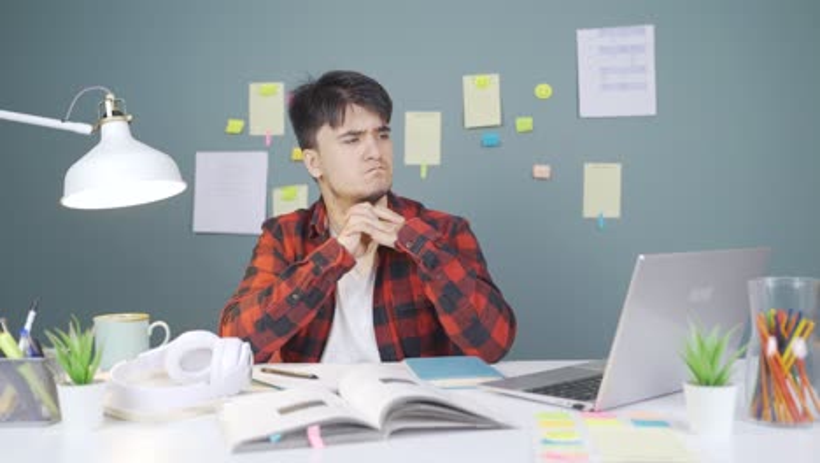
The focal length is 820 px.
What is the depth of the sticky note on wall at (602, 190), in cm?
249.8
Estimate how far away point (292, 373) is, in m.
1.403
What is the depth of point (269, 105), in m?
2.646
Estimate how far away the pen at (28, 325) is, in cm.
116.0
